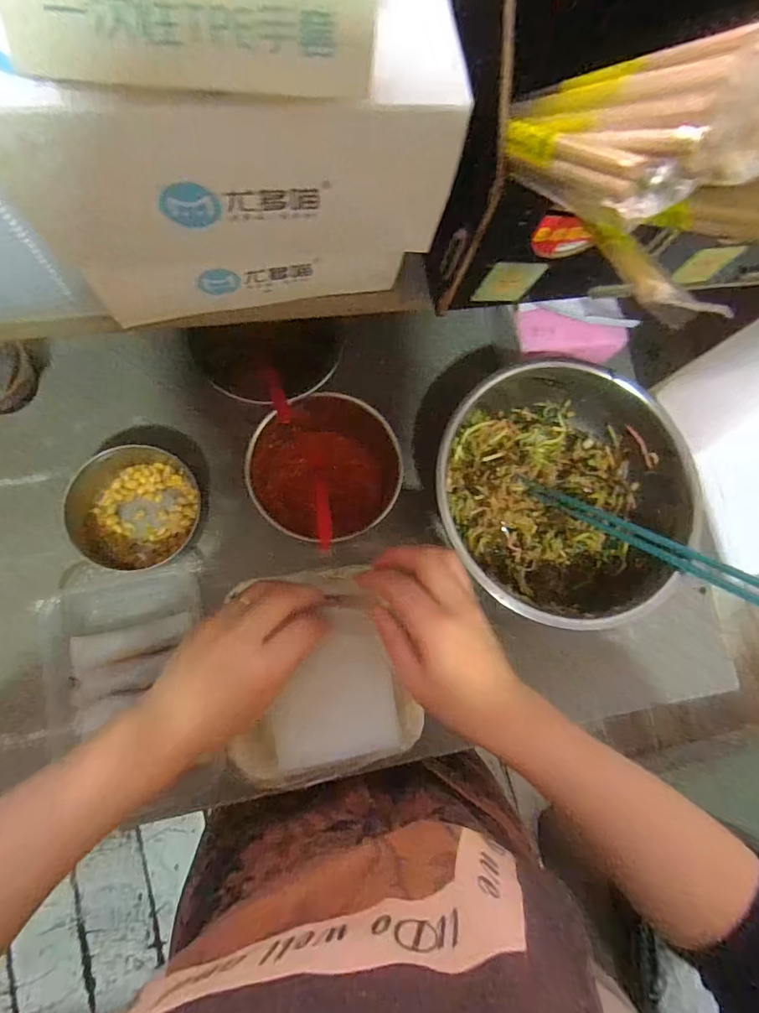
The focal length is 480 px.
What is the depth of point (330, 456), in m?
0.363
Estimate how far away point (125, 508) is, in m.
0.381
